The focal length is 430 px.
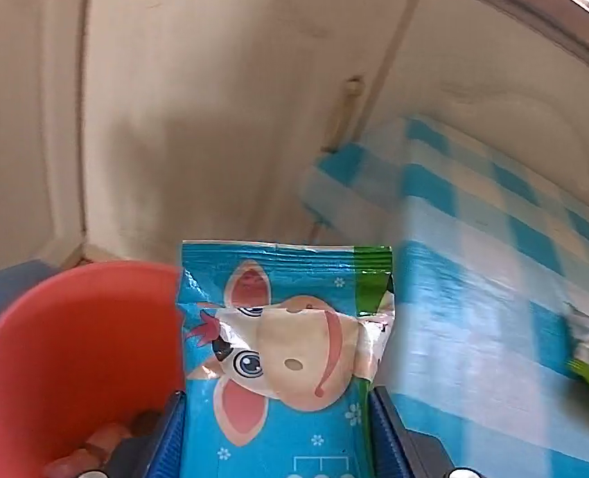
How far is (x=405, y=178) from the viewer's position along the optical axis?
333 millimetres

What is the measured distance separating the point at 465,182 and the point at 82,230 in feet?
2.329

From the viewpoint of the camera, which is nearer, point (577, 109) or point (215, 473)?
point (215, 473)

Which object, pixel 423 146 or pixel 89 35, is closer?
pixel 423 146

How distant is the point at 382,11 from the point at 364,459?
46.3 cm

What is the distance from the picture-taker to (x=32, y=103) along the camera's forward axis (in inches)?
19.31

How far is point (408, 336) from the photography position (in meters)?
0.199

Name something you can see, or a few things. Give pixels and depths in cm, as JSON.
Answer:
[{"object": "pink basin", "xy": [35, 352], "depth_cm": 24.4}]

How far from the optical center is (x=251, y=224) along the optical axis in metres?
0.660

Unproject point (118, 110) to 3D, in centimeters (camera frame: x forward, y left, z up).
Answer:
(59.2, 26.4, 20.3)

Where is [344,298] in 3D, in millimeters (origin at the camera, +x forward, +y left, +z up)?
(144, -17, -20)

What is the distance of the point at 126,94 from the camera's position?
572 mm

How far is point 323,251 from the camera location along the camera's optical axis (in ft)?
0.499

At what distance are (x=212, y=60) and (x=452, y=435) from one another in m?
0.506

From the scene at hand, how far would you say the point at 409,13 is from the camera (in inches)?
16.53

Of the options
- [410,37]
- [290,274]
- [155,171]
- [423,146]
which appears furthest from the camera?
[155,171]

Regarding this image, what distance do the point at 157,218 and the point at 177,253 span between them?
0.078m

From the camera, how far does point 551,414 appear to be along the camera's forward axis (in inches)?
7.38
